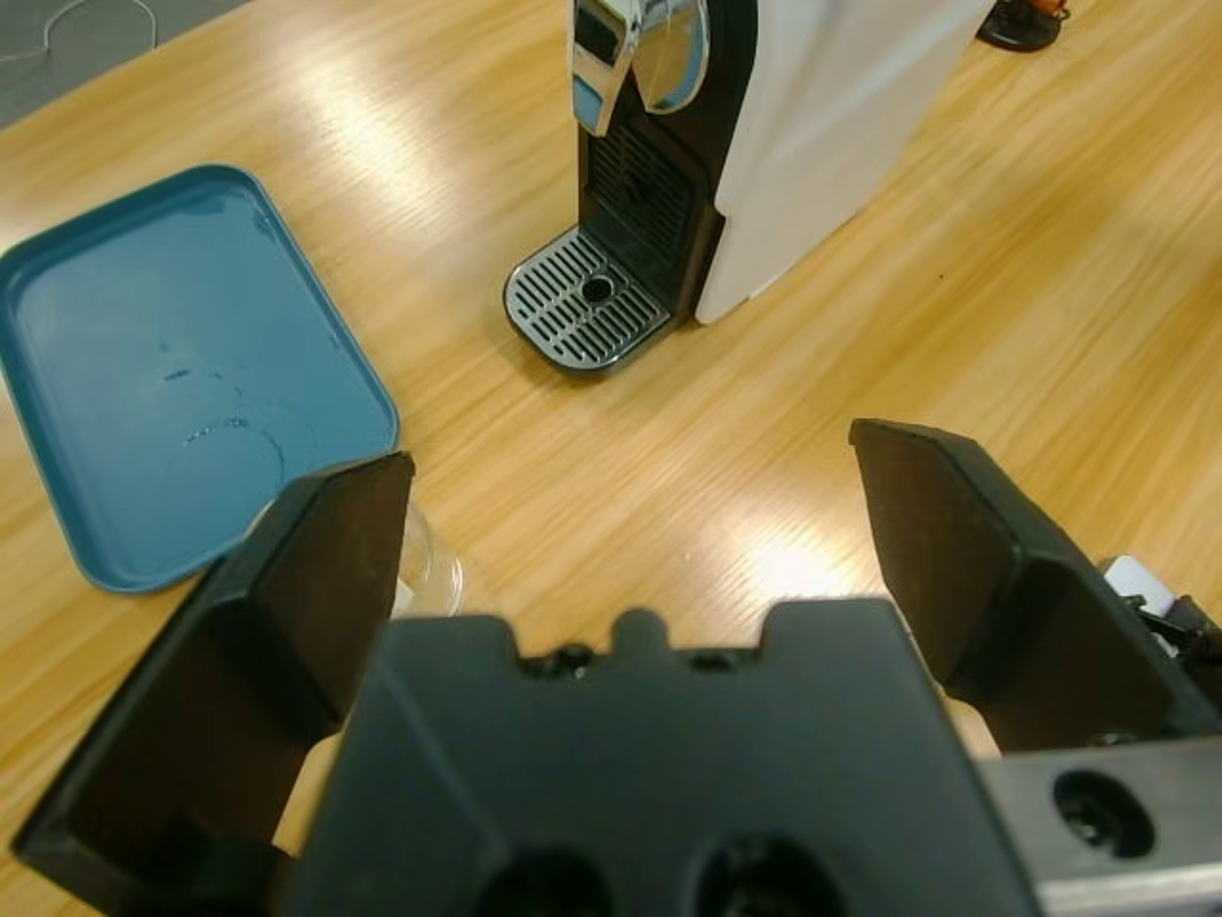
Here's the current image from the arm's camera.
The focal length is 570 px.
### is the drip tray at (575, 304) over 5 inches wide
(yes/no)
no

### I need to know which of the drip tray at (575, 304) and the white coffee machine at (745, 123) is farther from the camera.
the drip tray

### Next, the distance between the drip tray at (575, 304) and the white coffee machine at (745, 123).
0.141 meters

